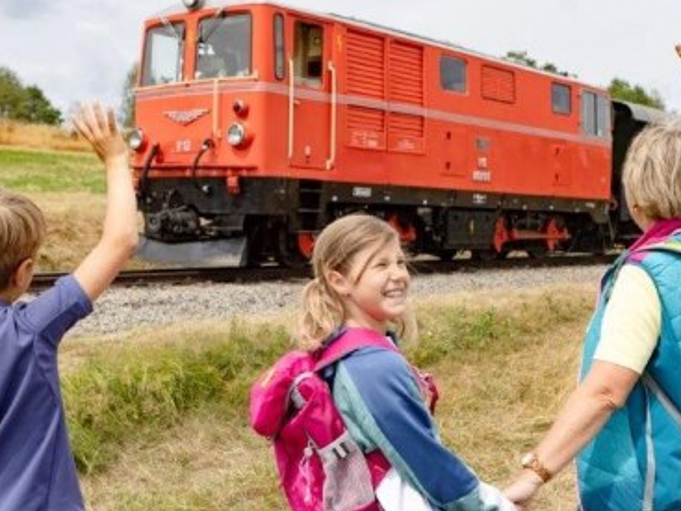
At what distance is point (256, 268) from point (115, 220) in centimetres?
962

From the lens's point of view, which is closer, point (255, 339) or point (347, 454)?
point (347, 454)

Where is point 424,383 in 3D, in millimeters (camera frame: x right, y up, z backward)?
(201, -308, -2371)

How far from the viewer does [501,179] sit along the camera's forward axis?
1539 cm

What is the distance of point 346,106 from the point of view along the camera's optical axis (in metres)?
12.6

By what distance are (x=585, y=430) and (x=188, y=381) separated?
4.36 metres

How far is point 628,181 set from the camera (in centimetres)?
248

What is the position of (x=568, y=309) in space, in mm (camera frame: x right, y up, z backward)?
(2401, -566, -10321)

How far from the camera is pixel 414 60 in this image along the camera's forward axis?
1359 centimetres

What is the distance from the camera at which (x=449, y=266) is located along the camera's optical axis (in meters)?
14.0

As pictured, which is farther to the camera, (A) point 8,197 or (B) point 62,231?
(B) point 62,231

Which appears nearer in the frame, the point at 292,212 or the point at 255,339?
the point at 255,339

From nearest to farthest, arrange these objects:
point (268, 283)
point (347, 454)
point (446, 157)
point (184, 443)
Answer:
point (347, 454) < point (184, 443) < point (268, 283) < point (446, 157)

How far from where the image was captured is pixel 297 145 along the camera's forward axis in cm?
1195

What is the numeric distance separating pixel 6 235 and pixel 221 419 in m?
4.04

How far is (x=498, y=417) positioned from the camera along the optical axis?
6421mm

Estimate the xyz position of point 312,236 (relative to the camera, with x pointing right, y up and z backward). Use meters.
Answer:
(-0.35, 0.23, -12.52)

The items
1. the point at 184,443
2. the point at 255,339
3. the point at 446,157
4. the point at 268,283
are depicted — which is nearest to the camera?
the point at 184,443

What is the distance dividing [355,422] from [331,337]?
21 centimetres

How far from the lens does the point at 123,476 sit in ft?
17.0

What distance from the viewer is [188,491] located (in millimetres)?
4791

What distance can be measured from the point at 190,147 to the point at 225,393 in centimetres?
611

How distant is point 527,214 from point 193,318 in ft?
30.5
